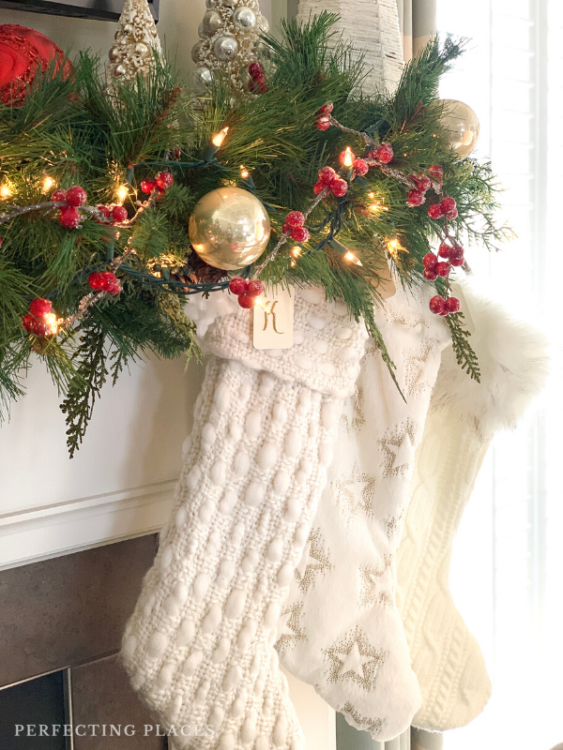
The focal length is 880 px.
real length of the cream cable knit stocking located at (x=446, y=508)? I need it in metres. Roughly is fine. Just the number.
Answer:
0.51
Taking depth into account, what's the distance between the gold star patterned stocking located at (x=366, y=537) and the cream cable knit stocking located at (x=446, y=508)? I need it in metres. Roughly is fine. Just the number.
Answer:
0.17
